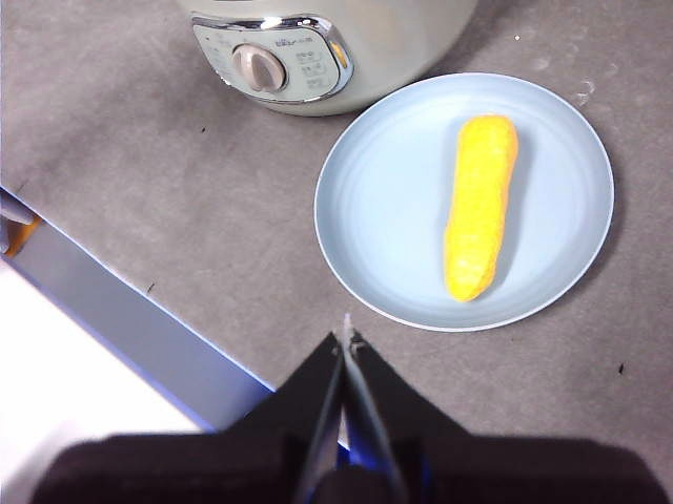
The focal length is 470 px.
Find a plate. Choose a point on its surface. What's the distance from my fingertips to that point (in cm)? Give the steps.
Where the fingertips would meet: at (344, 341), depth ≈ 13.4 cm
Plate: at (368, 188), depth ≈ 36.5 cm
Forward = object depth − fingertip depth = 36.5 − 13.4 = 23.1 cm
Right of the fingertips ≈ 1.8 cm
Down from the fingertips ≈ -7.4 cm
Total distance = √(forward² + right² + down²) = √(23.1² + 1.8² + (-7.4)²) = 24.3 cm
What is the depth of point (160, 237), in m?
0.414
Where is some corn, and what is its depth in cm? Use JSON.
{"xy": [480, 206], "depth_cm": 30.3}
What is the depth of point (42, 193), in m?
0.479
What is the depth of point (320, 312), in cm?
34.5
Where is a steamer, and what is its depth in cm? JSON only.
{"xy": [315, 53], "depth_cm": 31.5}
